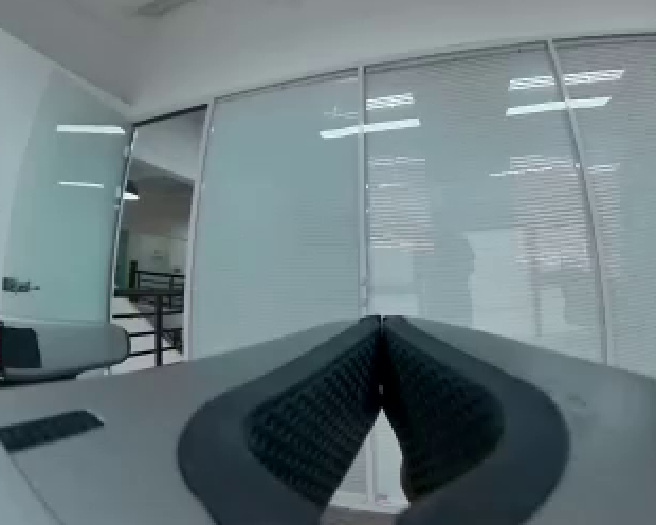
The point at (x=591, y=13) — depth, in inches?
38.4 in
Between the point at (x=654, y=185) and the point at (x=94, y=11), which is nearer the lens?
The point at (x=654, y=185)
Is the point at (x=606, y=236) less than 20 in away from where the picture was taken?
No
